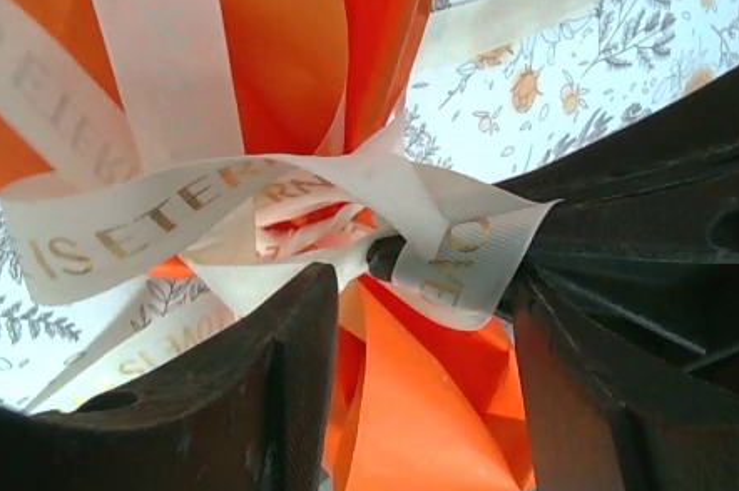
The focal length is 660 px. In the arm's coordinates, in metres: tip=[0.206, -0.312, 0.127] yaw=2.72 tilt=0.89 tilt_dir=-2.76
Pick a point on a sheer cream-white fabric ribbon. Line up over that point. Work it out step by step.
Sheer cream-white fabric ribbon: pixel (122, 232)
Where the gripper would land: (300, 223)
Error right in the picture ≈ -0.054 m
Error up in the picture ≈ 0.014 m
Picture right, in the arm's axes = (cos(yaw), sin(yaw)) = (cos(2.72), sin(2.72)) = (-0.912, 0.409)
Picture up, in the arm's axes = (-sin(yaw), cos(yaw)) = (-0.409, -0.912)
Move = error right · picture right + error up · picture up = -0.054 · (-0.912, 0.409) + 0.014 · (-0.409, -0.912) = (0.044, -0.035) m
Target = tip + move = (0.206, -0.312) + (0.044, -0.035) = (0.250, -0.347) m
Length of the move = √(0.044² + (-0.035)²) = 0.056 m
Lined up before the move (within 0.02 m)? 0.056 ≥ 0.02, so no
